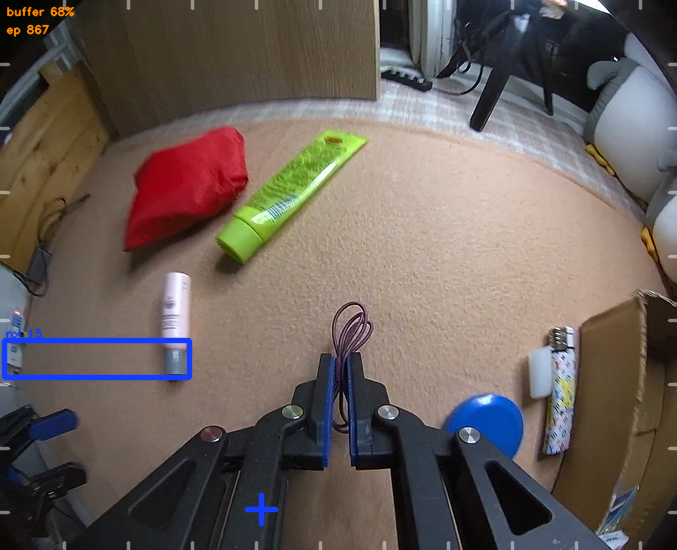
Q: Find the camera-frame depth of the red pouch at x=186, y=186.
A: 17.1 cm.
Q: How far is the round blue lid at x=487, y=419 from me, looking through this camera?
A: 11.3 cm.
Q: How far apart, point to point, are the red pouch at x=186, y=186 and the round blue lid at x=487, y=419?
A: 26.1 cm.
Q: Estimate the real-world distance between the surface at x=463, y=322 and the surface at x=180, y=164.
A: 24.9 cm.
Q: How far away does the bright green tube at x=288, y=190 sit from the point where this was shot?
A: 18.2 cm.
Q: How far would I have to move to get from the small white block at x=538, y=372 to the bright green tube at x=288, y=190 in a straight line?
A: 20.9 cm.
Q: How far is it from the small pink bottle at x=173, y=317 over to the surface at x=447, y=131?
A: 29.1 cm.
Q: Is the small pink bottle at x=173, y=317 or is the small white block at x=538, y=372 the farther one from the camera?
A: The small pink bottle.
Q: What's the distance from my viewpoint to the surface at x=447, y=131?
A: 20.9 cm.
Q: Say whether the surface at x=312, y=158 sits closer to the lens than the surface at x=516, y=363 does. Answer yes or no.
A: No.
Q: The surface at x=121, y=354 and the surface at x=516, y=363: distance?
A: 31.1 cm.
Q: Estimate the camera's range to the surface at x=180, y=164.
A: 17.4 cm.
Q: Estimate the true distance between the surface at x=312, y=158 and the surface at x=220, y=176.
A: 7.7 cm.
